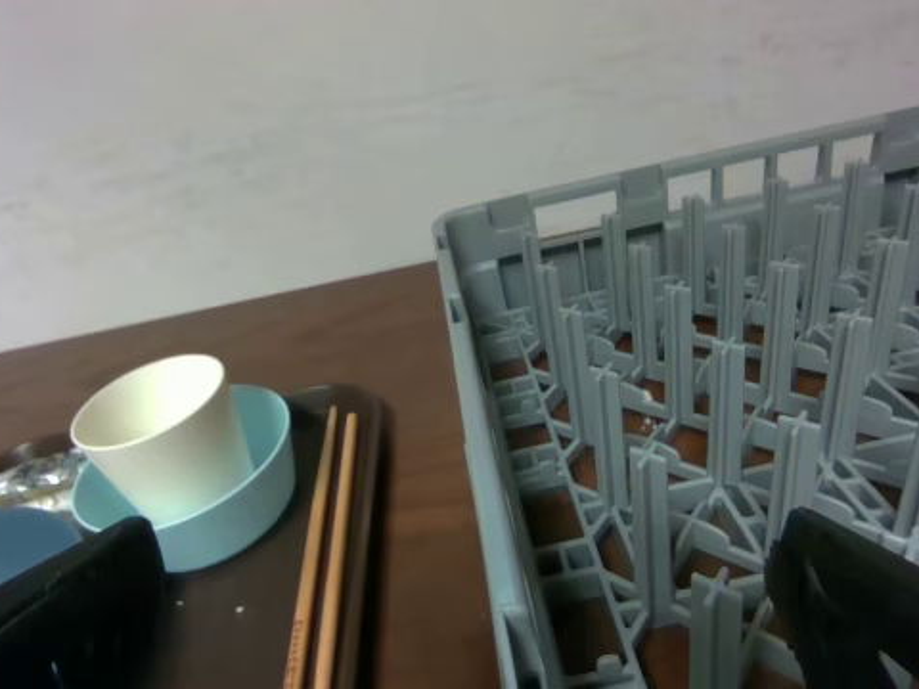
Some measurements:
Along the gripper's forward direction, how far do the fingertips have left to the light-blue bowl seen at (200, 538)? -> 171 mm
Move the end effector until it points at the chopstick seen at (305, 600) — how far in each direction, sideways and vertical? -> left: 72 mm; down: 161 mm
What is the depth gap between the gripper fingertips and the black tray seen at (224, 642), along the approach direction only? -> 130 mm
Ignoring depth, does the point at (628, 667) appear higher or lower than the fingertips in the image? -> lower
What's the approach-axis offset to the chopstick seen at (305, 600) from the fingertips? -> 142 mm
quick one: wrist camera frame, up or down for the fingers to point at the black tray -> down
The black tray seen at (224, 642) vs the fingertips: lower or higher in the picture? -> lower
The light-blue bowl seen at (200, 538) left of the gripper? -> yes
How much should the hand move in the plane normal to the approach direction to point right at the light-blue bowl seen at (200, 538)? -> left: 131 mm; down: 150 mm
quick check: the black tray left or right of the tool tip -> left
